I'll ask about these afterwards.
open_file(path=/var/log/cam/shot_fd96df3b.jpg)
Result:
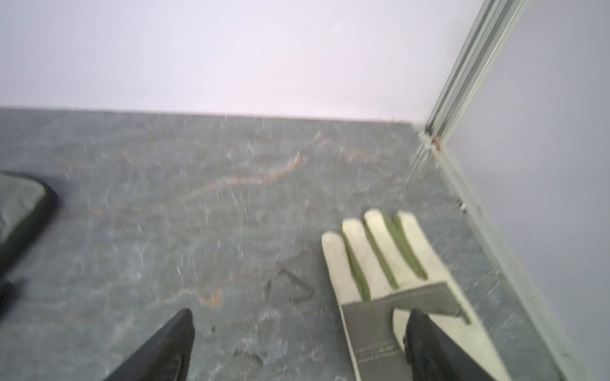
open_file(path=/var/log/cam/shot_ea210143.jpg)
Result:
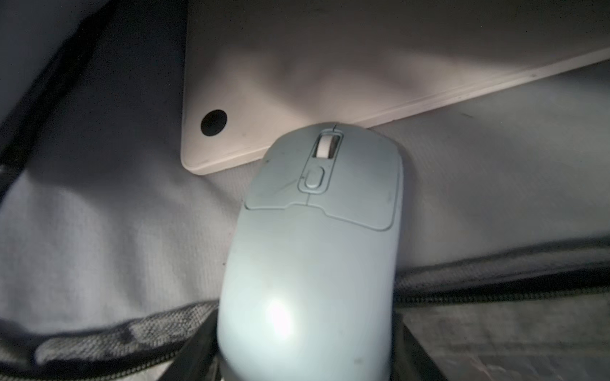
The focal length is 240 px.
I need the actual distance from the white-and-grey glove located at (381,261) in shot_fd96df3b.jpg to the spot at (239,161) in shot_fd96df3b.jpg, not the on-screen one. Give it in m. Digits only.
0.236
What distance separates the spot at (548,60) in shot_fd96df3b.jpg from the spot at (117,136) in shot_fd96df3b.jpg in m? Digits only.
0.619
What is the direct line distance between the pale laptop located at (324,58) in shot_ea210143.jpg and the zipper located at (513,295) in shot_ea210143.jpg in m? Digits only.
0.128
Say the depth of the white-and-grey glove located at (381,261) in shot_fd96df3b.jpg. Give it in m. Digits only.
0.270
